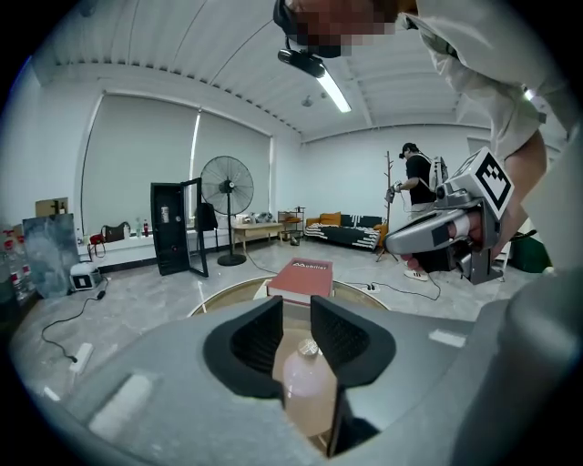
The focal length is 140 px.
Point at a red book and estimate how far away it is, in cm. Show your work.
Location: (302, 278)
Opposite edges: (274, 278), (331, 285)
Size in pixels = sqrt((331 - 274)^2 + (285 - 278)^2) = 57 px
True size ≈ 17.0 cm
Distance from the camera = focal length * true size / size in pixels = 140 * 17.0 / 57 = 41.8 cm
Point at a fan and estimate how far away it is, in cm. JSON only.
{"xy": [225, 180], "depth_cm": 162.4}
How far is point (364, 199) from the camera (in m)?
2.87
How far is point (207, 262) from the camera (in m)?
1.73
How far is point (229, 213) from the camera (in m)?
1.73
